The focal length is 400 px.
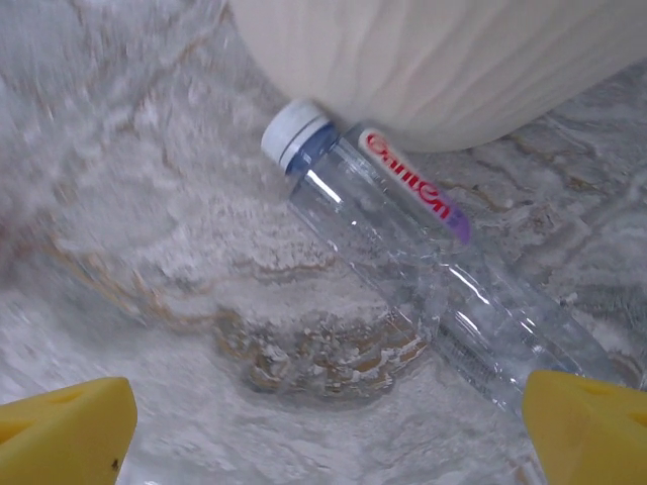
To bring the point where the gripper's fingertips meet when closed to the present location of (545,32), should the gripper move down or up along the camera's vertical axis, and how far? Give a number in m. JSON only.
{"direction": "up", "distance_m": 0.091}

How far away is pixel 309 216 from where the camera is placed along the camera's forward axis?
0.695ft

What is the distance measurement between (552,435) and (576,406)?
0.013m

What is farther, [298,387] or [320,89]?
[298,387]

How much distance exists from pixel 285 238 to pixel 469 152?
0.116m

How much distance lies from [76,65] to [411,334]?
0.760ft

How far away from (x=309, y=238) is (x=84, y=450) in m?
0.147

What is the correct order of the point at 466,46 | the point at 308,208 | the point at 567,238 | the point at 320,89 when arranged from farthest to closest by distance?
1. the point at 567,238
2. the point at 308,208
3. the point at 320,89
4. the point at 466,46

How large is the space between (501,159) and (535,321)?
0.094m

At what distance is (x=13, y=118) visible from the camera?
0.671 feet

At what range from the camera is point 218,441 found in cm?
19.6

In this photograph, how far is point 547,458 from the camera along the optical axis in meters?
0.085

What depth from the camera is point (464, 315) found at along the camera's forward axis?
0.214m

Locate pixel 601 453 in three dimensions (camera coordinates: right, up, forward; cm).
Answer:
(4.9, -3.7, 6.9)

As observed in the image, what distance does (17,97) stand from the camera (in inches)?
8.10

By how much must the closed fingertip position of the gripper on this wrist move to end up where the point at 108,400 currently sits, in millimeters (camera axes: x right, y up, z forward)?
(-47, 2, -9)

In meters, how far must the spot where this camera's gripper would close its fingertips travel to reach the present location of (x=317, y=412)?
0.120

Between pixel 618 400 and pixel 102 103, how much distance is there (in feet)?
0.801

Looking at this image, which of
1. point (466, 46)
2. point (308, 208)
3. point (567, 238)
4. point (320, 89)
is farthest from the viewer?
point (567, 238)

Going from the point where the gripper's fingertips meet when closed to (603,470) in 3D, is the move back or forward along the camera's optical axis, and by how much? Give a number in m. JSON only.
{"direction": "back", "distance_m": 0.024}

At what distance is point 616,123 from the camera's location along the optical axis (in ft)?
0.774

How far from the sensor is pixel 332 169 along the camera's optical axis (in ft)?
0.570

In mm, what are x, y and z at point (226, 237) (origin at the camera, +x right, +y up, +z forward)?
(-51, 3, 207)

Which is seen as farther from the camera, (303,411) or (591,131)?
(591,131)

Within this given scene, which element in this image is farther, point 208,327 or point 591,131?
point 591,131

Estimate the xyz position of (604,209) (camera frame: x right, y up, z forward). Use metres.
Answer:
(0.164, 0.020, 0.229)

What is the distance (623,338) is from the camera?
221 mm
